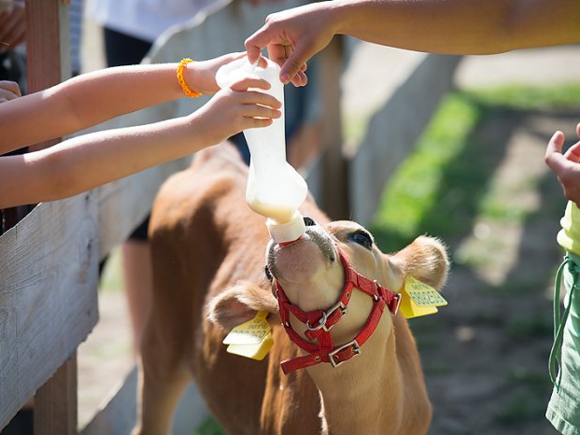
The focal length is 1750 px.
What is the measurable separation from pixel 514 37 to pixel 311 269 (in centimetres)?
90

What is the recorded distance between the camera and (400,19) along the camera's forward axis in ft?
15.5

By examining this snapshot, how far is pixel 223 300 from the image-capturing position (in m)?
5.00

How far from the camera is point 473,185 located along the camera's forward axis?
14.8m

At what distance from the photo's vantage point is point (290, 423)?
559 centimetres

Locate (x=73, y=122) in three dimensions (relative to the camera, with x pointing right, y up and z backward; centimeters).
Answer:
(-60, 26, -481)

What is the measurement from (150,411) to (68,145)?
3.39 m

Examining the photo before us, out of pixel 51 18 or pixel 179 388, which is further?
pixel 179 388

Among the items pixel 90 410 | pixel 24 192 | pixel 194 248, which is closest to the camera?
pixel 24 192

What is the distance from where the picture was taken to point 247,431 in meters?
6.35

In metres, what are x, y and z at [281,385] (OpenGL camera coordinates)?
(-0.03, -0.56, -5.79)

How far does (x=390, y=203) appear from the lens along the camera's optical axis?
1414 centimetres

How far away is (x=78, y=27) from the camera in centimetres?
745

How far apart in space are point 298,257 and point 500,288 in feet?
23.0

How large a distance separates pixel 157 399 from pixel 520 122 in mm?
11250

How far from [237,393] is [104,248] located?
0.74m

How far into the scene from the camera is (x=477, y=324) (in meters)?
10.3

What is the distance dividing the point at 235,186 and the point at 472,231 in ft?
19.5

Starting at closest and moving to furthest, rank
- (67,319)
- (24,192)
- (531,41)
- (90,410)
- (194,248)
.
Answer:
(24,192), (531,41), (67,319), (194,248), (90,410)

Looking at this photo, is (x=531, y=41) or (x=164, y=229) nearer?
(x=531, y=41)

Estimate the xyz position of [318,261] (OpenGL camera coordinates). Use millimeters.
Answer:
(73, -111, -4384)

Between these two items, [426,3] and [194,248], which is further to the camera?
[194,248]

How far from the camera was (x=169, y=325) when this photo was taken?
731cm
